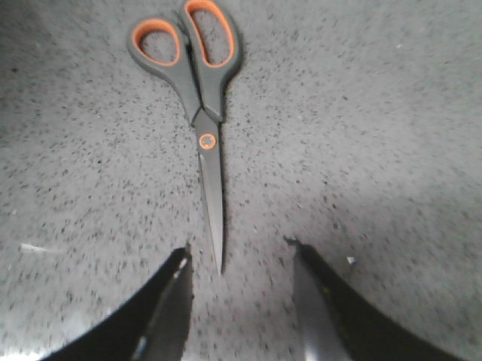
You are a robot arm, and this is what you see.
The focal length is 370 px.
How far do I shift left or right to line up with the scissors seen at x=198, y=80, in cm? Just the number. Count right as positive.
-3.0
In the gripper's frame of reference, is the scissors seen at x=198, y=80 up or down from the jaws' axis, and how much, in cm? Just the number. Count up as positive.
4.0
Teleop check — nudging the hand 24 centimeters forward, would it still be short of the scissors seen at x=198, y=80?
no
